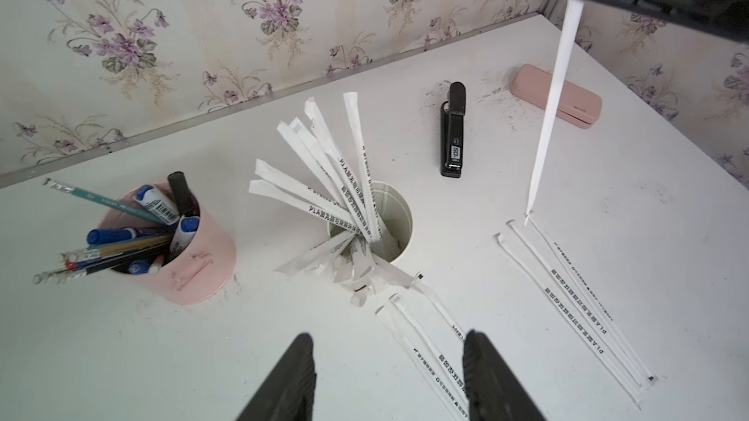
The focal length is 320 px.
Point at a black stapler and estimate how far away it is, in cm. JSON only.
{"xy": [454, 137], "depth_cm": 51.1}
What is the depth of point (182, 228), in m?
0.315
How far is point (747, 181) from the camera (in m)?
0.626
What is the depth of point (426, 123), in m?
0.576
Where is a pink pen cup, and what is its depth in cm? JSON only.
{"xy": [202, 262], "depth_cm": 33.6}
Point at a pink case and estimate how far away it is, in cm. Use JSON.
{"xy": [577, 101], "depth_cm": 60.3}
